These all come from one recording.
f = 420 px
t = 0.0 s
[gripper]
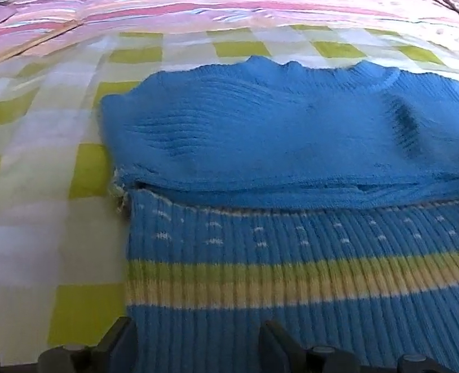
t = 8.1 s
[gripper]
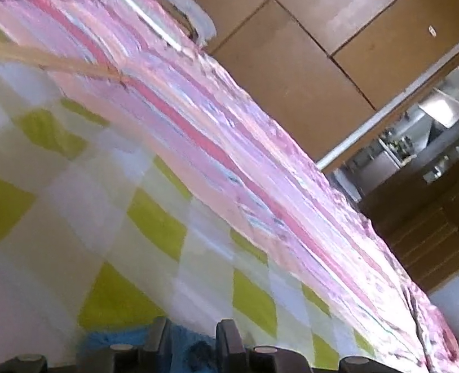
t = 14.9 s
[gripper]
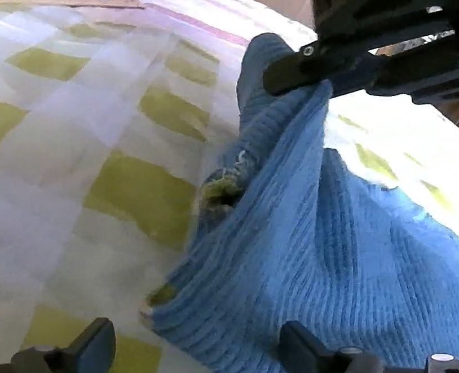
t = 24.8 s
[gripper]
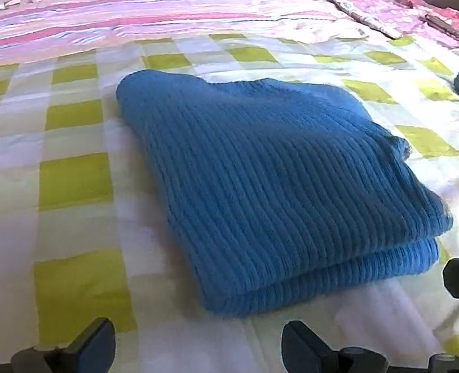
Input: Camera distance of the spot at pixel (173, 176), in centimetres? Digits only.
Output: 24.6
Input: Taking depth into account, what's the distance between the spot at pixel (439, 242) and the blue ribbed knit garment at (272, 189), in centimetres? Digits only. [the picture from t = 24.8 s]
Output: 14.3
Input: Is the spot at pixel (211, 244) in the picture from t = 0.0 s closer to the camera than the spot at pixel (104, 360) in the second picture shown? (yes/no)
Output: No.
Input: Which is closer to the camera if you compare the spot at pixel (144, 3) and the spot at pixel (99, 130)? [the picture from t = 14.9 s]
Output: spot at pixel (99, 130)
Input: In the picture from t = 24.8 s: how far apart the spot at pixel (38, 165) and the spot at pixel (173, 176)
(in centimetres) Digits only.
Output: 13.7
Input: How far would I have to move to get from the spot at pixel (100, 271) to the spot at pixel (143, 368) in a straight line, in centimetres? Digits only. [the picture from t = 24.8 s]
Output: 6.9
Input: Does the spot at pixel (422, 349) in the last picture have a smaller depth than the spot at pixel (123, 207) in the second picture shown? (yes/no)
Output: Yes.
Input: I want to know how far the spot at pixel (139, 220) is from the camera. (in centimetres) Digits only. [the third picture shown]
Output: 21.1
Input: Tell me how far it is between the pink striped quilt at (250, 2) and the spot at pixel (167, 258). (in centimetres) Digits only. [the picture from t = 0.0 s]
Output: 61.2
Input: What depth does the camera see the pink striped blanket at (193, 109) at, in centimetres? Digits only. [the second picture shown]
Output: 64.9
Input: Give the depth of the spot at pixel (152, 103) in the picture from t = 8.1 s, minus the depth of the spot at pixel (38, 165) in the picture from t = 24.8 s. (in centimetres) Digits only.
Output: 23.6
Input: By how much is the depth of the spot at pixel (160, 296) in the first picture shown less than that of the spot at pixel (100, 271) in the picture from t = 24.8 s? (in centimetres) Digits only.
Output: 6.1
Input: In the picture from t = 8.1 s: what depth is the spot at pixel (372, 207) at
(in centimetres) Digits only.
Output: 395.1
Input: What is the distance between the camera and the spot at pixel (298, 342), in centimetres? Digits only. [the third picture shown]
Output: 12.0
